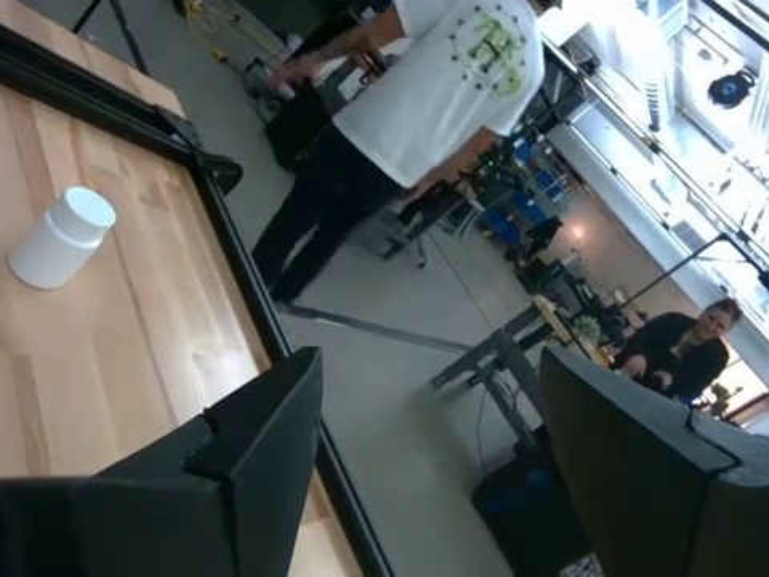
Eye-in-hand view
(1) Are the gripper fingertips closer than 50 cm to the lone bottle?
Solution: Yes.
